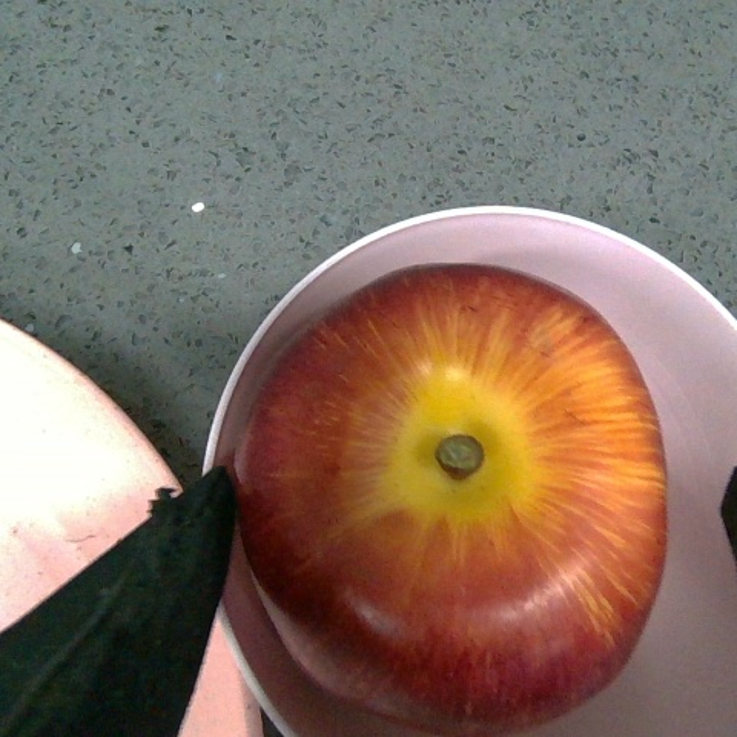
### What's the hand-relative offset to the apple, in m? Use a full sentence.
To bring the fingertips to the apple, the gripper must move 0.005 m to the left, 0.011 m up and 0.009 m back.

### Robot, how far are your fingertips from the plate located at (43,475), in m? Use a full sentence.
The gap from the gripper tips to the plate located at (43,475) is around 0.104 m.

